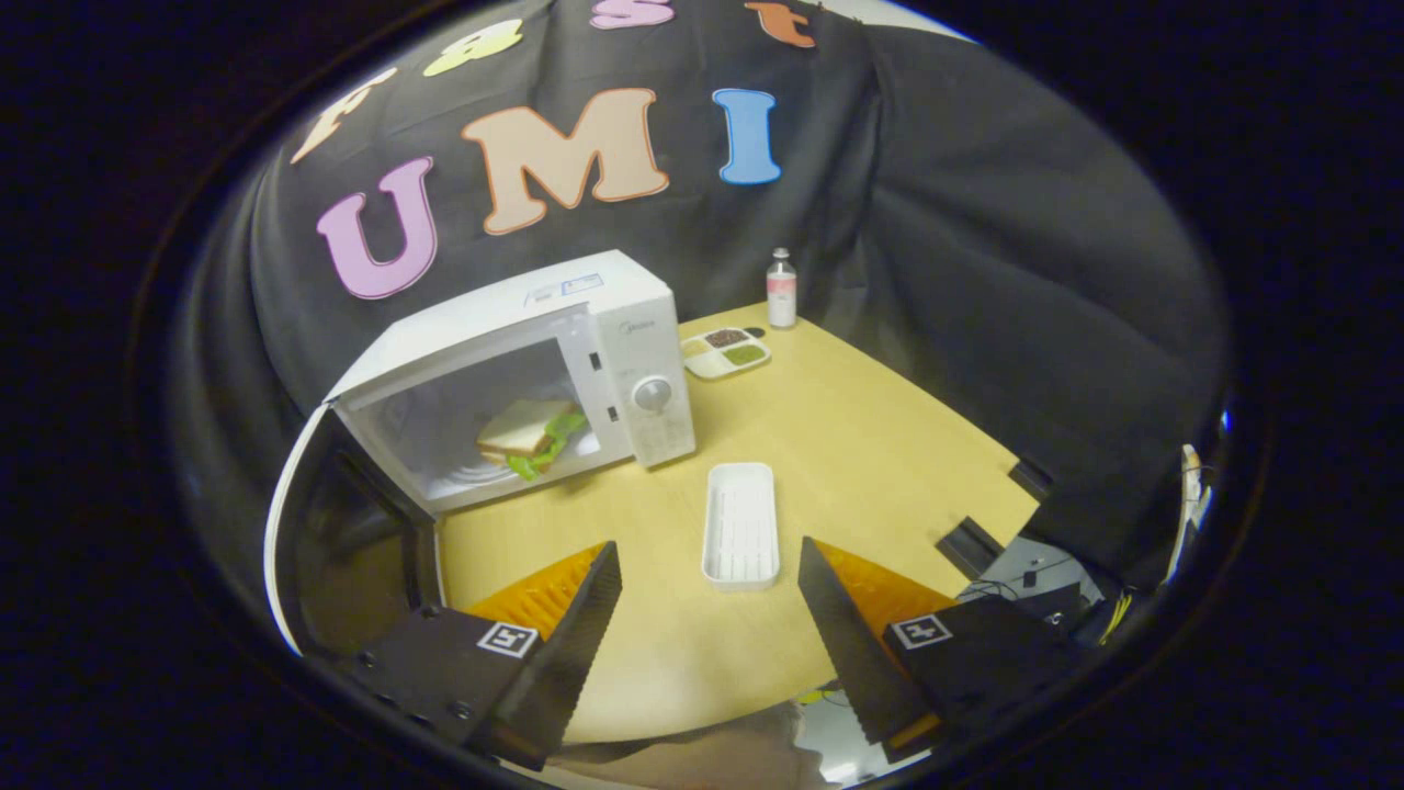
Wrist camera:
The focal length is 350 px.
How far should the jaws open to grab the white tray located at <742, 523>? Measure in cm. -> About 7.8 cm, judging by the image.
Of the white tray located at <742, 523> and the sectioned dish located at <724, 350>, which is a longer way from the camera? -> The sectioned dish lies farther out.
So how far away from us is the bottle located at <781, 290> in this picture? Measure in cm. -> Approximately 65.7 cm.
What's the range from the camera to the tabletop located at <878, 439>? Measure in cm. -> 45.0 cm, roughly.
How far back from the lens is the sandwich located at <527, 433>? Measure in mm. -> It's roughly 399 mm from the lens.
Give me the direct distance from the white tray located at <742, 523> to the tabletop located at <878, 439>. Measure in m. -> roughly 0.240 m
